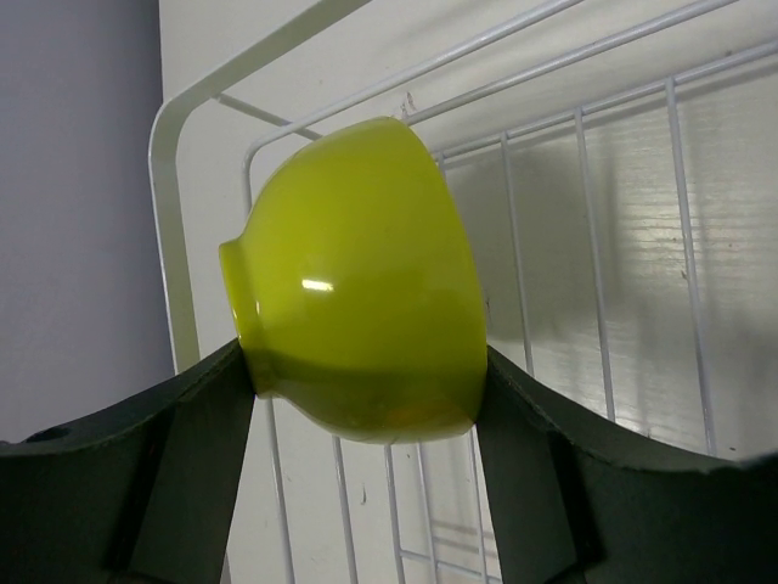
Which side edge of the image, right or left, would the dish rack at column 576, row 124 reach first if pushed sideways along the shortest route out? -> right
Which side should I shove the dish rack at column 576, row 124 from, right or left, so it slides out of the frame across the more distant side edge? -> right
